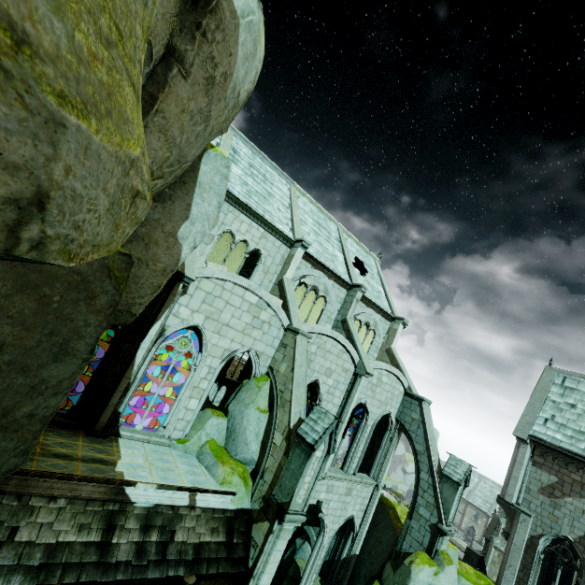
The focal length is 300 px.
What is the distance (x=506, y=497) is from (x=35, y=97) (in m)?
26.3

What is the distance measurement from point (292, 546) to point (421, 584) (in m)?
10.6

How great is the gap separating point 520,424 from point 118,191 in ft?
85.2

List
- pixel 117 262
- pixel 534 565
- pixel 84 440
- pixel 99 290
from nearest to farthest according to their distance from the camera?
pixel 99 290 < pixel 117 262 < pixel 84 440 < pixel 534 565

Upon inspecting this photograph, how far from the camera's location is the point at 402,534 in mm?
17449

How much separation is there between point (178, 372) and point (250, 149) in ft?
62.7

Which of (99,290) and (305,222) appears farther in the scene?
(305,222)

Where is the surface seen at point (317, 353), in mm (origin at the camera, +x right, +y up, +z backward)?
(1349, -3316, -16254)

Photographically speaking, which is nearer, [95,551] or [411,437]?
[95,551]

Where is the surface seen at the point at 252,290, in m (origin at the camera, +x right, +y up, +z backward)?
(-1.78, 0.11, -13.47)

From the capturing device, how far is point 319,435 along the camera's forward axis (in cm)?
1037

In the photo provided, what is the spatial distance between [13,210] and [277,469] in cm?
1242

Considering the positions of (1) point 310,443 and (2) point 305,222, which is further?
(2) point 305,222

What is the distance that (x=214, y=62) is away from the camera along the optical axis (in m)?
6.02

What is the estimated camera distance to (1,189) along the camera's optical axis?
2.28 ft

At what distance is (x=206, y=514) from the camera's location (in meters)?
10.1

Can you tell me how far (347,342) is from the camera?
1729 centimetres

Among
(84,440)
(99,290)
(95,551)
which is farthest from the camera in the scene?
(84,440)

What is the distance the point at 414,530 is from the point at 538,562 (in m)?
7.11

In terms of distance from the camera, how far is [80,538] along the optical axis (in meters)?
7.76

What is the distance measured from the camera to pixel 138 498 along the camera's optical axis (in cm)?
897

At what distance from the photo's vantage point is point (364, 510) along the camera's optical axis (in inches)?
771

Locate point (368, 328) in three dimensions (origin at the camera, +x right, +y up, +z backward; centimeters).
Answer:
(597, -281, -2341)
